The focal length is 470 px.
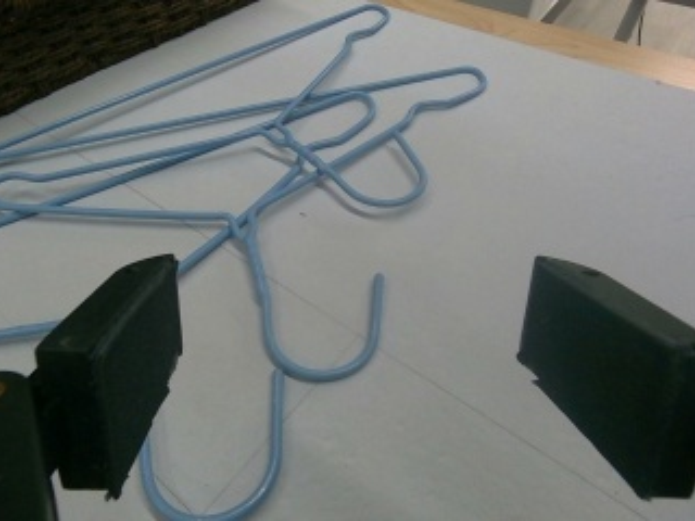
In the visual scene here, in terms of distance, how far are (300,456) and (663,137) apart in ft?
0.95

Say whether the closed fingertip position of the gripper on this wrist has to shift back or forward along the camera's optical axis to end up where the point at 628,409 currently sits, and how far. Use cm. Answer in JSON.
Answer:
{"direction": "back", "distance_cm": 3.6}

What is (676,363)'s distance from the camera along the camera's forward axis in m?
0.07

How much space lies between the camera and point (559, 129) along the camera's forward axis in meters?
0.31

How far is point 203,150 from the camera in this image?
0.922ft

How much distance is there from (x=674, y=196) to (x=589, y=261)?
0.255 feet

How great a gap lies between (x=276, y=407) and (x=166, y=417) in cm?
4.3

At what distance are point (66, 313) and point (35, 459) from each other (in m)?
0.18

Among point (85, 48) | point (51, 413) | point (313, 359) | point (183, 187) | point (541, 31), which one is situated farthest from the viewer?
point (541, 31)

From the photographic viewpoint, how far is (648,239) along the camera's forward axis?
0.25 m

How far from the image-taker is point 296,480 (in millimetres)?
163

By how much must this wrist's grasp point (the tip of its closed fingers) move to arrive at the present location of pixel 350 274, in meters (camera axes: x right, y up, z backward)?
(0.002, 0.000, -0.113)

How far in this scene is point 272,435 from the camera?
0.17 meters

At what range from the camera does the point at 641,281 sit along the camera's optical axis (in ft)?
0.75

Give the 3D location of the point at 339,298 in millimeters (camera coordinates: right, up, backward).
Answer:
(-4, -17, -216)

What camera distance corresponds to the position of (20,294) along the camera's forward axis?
210 millimetres

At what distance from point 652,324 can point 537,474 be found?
0.380 feet

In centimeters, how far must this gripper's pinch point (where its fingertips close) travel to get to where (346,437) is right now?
8.5

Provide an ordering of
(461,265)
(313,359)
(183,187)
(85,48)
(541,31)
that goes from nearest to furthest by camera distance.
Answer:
1. (313,359)
2. (461,265)
3. (183,187)
4. (85,48)
5. (541,31)

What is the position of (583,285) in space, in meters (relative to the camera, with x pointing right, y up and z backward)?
(0.042, -0.004, -0.088)

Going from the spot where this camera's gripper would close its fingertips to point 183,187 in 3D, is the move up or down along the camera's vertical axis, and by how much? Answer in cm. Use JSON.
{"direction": "up", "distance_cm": 4.8}

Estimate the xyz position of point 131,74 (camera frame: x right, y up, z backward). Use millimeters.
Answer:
(-163, 140, -341)

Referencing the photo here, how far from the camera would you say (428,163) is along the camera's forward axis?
0.28 metres

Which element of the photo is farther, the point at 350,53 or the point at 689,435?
the point at 350,53

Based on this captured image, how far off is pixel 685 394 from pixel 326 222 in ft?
0.63

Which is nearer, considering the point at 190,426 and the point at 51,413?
the point at 51,413

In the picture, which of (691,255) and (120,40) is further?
(120,40)
